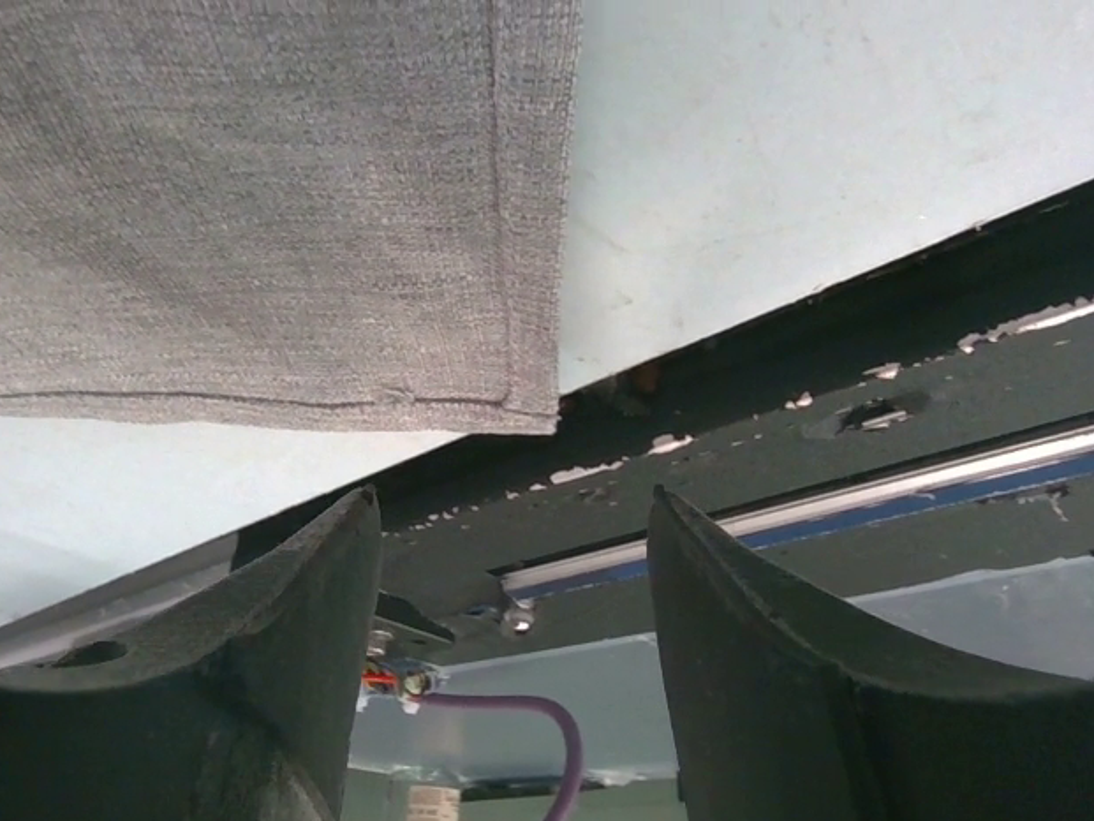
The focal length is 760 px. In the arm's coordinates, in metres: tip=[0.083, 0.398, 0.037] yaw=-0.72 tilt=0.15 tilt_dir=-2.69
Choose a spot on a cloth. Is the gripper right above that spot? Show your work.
Cloth: pixel (150, 210)
Going straight down, the gripper lands at: (521, 407)
Error right in the picture ≈ -0.060 m
Error up in the picture ≈ 0.051 m
Picture right, in the arm's axes = (cos(yaw), sin(yaw)) = (cos(-0.72), sin(-0.72)) = (0.752, -0.659)
Picture up, in the arm's axes = (-sin(yaw), cos(yaw)) = (0.659, 0.752)
Move = error right · picture right + error up · picture up = -0.060 · (0.752, -0.659) + 0.051 · (0.659, 0.752) = (-0.012, 0.078) m
New position = tip + move = (0.083, 0.398) + (-0.012, 0.078) = (0.071, 0.476) m
Length of the move = √((-0.012)² + 0.078²) = 0.079 m
Lined up (within 0.02 m)? 0.079 ≥ 0.02, so no
